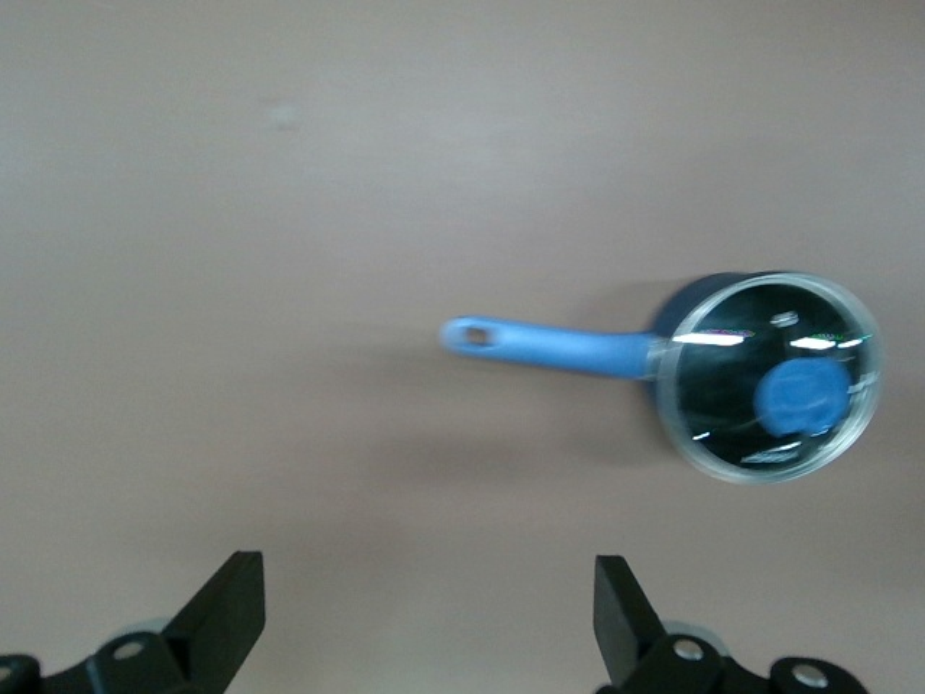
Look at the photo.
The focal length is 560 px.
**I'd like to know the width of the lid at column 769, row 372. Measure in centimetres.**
18.4 centimetres

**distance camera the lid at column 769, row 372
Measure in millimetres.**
420 millimetres

